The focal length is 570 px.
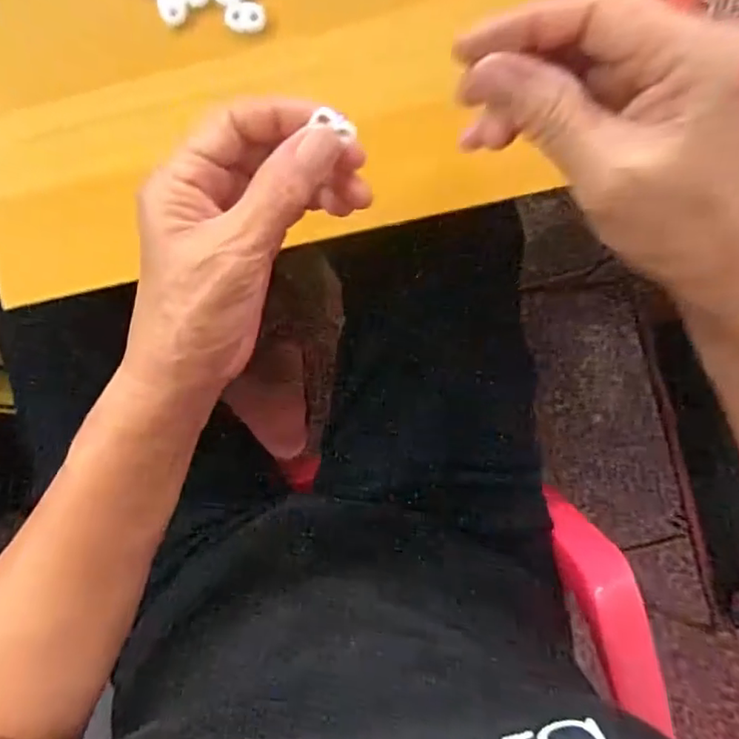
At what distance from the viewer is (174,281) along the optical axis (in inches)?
8.50

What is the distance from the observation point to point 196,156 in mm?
216

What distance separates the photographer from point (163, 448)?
0.823 ft

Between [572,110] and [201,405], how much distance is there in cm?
19.0

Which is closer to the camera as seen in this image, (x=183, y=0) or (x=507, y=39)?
(x=507, y=39)

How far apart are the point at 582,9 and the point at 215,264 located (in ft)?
0.498

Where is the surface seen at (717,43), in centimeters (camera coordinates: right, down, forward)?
(10.7, -10.4, 19.0)

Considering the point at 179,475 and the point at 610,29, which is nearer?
the point at 610,29

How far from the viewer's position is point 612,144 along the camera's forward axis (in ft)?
0.668

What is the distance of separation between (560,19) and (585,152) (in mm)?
44

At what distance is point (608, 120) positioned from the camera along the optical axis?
205 mm

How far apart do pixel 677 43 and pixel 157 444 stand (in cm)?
24.2

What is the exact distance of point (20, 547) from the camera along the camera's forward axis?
253mm

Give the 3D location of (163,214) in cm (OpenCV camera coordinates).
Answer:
(-8.3, -6.3, 21.4)

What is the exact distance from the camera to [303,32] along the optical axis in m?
0.315

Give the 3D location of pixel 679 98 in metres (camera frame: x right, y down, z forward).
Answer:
(0.098, -0.089, 0.196)

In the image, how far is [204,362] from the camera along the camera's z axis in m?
0.233

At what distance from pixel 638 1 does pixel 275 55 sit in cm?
19.8

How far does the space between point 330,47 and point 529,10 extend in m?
0.162

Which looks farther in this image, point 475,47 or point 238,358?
point 238,358

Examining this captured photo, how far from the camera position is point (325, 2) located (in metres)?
0.314

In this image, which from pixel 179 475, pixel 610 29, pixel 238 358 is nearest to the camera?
pixel 610 29

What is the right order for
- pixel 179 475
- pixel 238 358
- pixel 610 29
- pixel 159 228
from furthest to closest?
pixel 179 475
pixel 238 358
pixel 159 228
pixel 610 29
